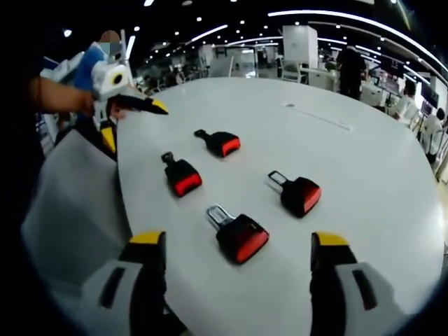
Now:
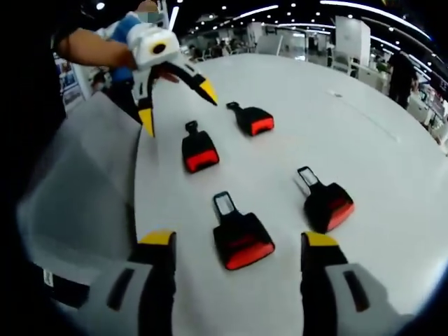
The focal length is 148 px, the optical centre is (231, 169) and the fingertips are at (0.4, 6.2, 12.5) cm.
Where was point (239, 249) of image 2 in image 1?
[243, 243]
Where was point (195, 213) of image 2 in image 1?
[194, 228]
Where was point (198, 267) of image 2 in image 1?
[211, 271]
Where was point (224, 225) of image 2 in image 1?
[222, 229]
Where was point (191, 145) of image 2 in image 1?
[174, 173]
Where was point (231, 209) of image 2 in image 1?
[224, 217]
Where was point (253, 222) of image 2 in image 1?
[245, 220]
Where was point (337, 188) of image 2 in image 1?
[303, 180]
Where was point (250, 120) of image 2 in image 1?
[220, 144]
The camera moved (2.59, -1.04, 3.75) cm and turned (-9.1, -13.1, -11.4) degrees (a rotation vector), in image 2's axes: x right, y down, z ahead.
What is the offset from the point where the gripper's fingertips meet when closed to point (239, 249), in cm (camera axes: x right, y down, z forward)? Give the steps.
Same point in image 1: (243, 243)
Lens distortion: too large to triangulate
Depth by eye ≈ 11.5 cm
Right of the camera ≈ 0.7 cm
Down from the camera ≈ 6.9 cm
From the fingertips = (right, down, depth) − fingertips = (0.7, 6.9, 11.5) − (0.4, 6.2, 12.5) = (0.3, 0.7, -1.0) cm
Would the fingertips close on that exact spot? yes
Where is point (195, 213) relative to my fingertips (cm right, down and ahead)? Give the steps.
Same point in image 1: (194, 228)
Lens distortion: too large to triangulate
Depth by eye ≈ 17.6 cm
Right of the camera ≈ -4.4 cm
Down from the camera ≈ 5.4 cm
From the fingertips = (right, down, depth) − fingertips = (-4.4, 5.4, 17.6) − (0.4, 6.2, 12.5) = (-4.8, -0.8, 5.1) cm
Would the fingertips close on that exact spot? no
